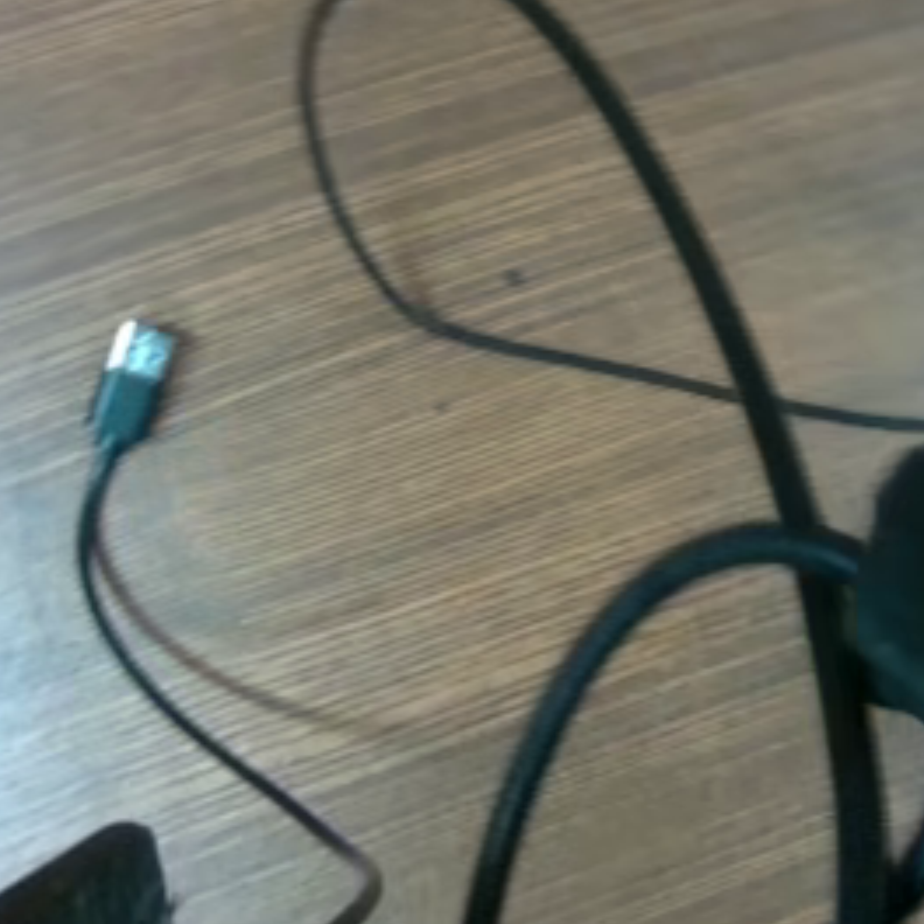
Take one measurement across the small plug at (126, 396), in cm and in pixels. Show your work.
Actual span ≈ 3.4 cm
Opposite edges: (108, 452), (150, 326)
Apparent span = sqrt((150 - 108)^2 + (452 - 326)^2) = 133 px
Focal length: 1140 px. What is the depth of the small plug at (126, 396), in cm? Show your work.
Depth = focal length * actual span / apparent span = 1140 * 3.4 / 133 = 29.1 cm
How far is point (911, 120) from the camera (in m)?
0.329
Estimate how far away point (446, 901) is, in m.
0.307
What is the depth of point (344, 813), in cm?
30.4
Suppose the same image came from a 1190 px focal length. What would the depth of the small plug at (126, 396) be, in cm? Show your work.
Depth = focal length * actual span / apparent span = 1190 * 3.4 / 133 = 30.4 cm
